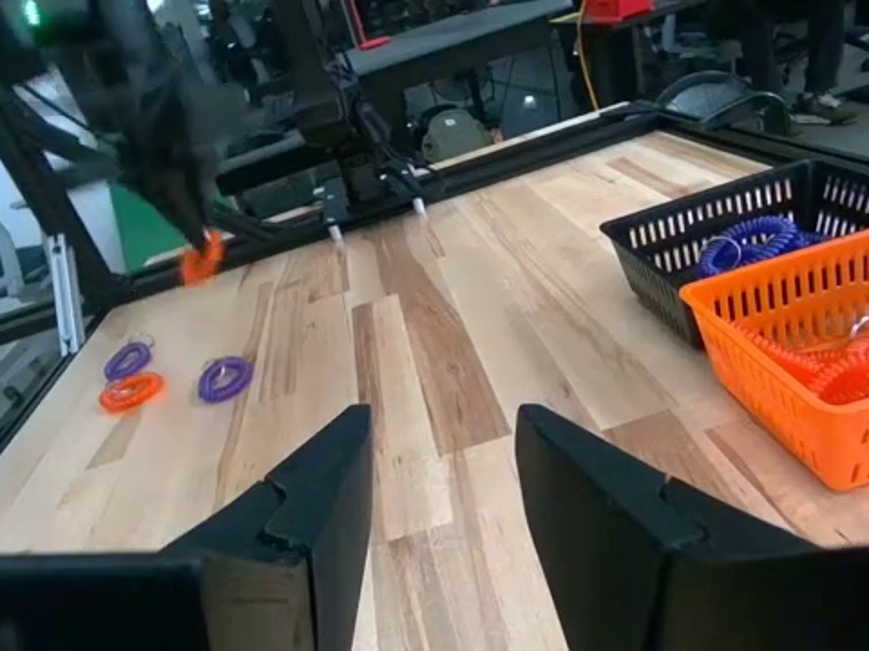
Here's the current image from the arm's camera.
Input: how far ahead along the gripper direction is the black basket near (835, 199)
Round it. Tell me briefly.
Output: Looks like 29 cm.
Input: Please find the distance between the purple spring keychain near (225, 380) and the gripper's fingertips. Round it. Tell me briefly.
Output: My estimate: 41 cm.
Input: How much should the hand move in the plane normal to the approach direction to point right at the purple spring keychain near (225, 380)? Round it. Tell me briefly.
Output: Move 15 cm left and 16 cm down.
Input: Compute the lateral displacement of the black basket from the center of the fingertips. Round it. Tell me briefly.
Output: Best guess: 27 cm right.
